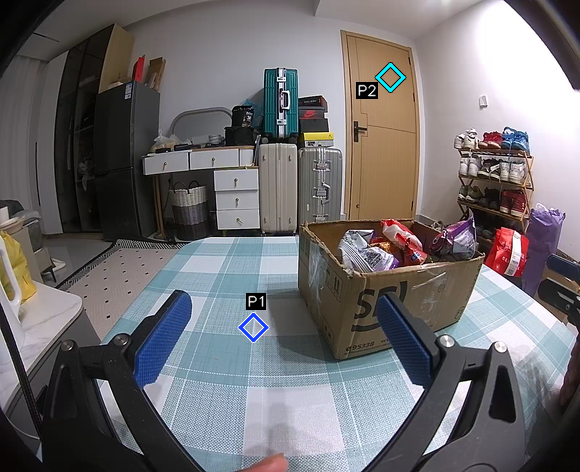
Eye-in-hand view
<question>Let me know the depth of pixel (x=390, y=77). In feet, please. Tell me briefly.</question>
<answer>About 7.6 feet.</answer>
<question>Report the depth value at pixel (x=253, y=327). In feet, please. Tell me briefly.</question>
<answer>Approximately 0.8 feet.</answer>
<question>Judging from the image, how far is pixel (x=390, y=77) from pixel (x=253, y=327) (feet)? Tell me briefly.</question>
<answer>Roughly 11.0 feet.</answer>
